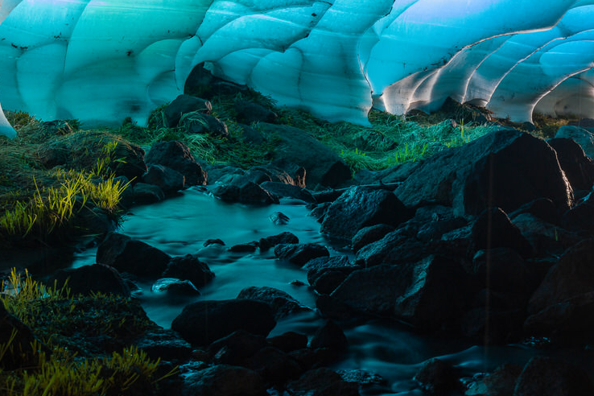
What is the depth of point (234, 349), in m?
4.844
